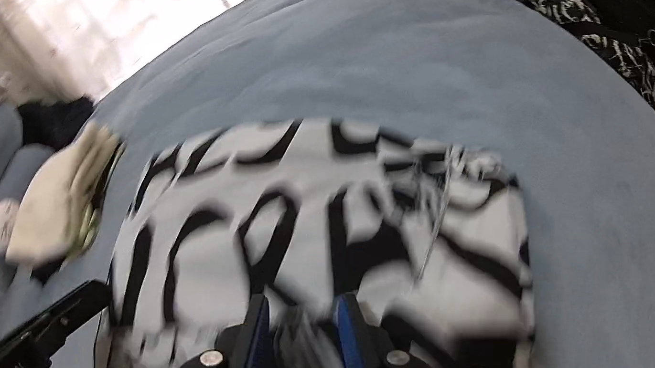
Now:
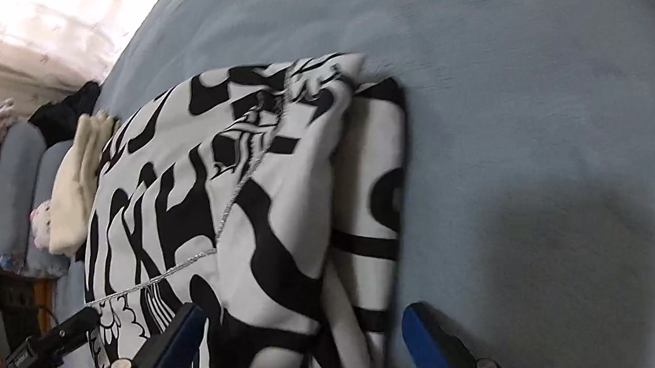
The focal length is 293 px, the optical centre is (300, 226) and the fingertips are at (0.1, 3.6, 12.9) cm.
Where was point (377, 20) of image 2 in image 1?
[485, 130]
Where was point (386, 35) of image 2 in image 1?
[496, 145]
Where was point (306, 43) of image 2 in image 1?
[415, 128]
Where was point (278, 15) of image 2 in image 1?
[375, 95]
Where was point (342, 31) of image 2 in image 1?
[451, 129]
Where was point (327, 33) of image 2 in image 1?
[436, 126]
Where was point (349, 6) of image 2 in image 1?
[454, 111]
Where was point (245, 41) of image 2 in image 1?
[338, 107]
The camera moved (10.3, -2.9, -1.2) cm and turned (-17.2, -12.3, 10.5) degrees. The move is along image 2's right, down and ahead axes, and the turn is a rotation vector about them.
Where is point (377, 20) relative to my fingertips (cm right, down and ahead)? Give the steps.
Same point in image 1: (485, 130)
Lens distortion: too large to triangulate
Depth ≈ 11.7 cm
Right of the camera ≈ 3.9 cm
Down from the camera ≈ -10.5 cm
Offset = (right, down, depth) - fingertips = (3.9, -10.5, 11.7) - (0.1, 3.6, 12.9) = (3.8, -14.1, -1.2) cm
If I closed now, would that point be between the fingertips? no
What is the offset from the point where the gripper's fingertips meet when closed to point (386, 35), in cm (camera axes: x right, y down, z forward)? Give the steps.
Same point in image 1: (496, 145)
Lens distortion: too large to triangulate
Depth ≈ 11.2 cm
Right of the camera ≈ 4.1 cm
Down from the camera ≈ -9.1 cm
Offset = (right, down, depth) - fingertips = (4.1, -9.1, 11.2) - (0.1, 3.6, 12.9) = (4.0, -12.7, -1.7) cm
If I closed now, would that point be between the fingertips? no
